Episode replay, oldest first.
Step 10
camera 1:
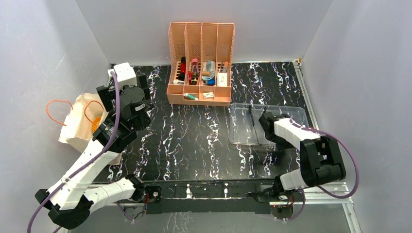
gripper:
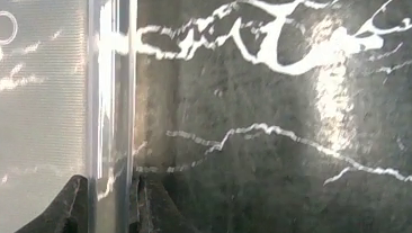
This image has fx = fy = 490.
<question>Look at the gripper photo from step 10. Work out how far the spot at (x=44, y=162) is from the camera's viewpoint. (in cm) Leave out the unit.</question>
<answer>18.0</answer>
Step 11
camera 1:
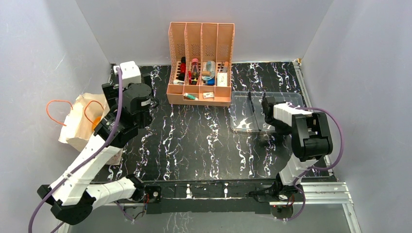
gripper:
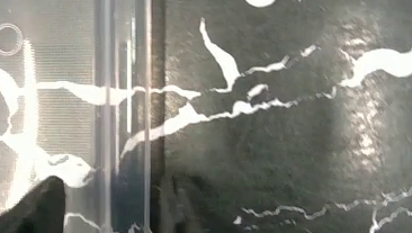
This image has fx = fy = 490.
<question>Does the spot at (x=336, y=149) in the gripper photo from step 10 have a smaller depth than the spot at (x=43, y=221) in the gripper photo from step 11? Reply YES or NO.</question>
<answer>NO</answer>
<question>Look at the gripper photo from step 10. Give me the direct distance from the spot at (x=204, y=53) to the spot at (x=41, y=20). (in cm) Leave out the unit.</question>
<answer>6.3</answer>
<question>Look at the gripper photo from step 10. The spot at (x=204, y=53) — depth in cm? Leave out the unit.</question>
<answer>18.0</answer>
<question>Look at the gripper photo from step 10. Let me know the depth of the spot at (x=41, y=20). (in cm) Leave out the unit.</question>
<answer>18.0</answer>
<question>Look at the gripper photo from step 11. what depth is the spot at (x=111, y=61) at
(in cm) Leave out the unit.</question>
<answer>16.0</answer>
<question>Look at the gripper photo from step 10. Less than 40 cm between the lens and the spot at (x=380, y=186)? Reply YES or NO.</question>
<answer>YES</answer>
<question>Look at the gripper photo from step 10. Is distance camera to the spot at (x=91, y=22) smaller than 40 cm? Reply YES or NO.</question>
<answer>YES</answer>
